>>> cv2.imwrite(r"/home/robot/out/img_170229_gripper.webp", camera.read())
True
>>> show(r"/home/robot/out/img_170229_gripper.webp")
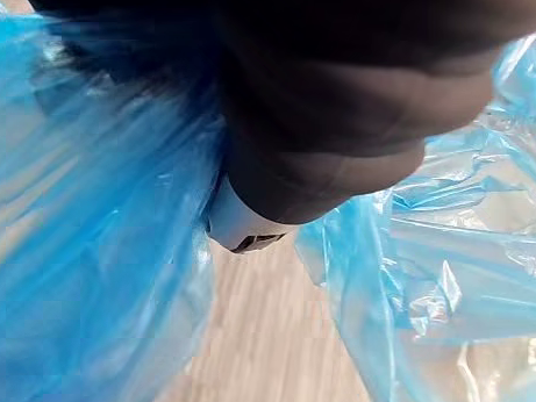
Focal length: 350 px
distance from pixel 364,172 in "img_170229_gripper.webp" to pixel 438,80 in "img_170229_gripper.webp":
3.2 cm
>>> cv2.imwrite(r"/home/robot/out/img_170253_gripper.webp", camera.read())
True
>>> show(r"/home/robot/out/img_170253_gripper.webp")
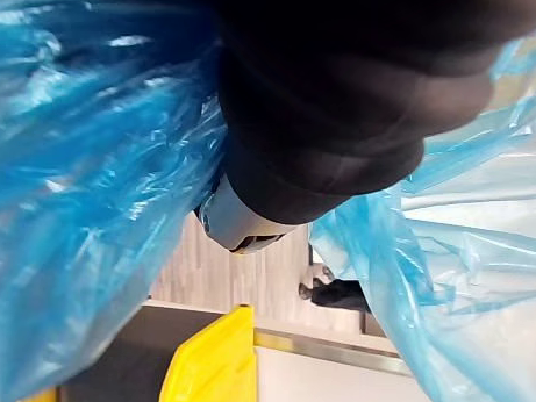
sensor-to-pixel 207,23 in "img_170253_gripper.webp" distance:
9.0 cm
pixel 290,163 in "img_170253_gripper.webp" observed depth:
8.8 cm
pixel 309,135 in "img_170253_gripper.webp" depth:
8.0 cm
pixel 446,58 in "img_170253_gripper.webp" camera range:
6.2 cm
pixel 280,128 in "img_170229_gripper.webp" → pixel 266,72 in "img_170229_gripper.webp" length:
1.6 cm
